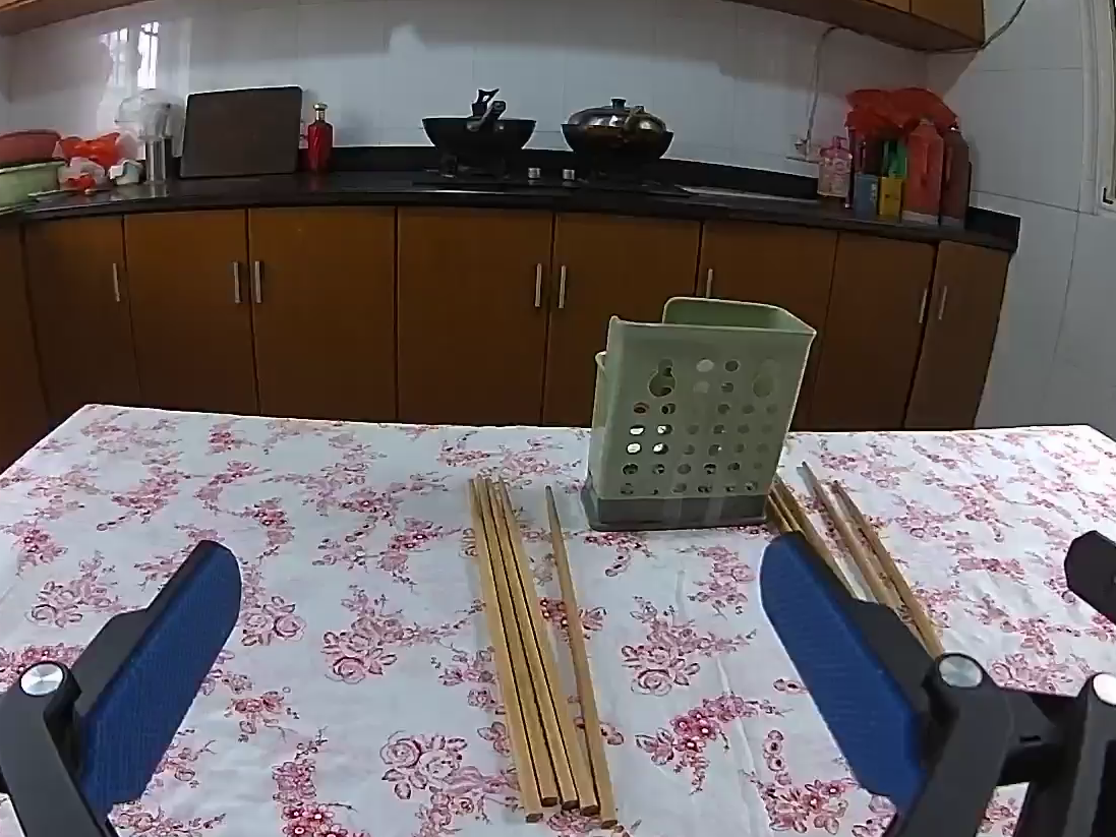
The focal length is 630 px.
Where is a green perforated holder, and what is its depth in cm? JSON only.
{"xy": [698, 387], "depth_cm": 37.0}
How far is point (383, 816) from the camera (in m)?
0.195
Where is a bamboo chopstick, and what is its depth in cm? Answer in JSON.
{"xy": [494, 489], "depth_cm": 44.2}
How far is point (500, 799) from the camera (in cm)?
20.7
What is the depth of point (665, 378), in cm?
36.5
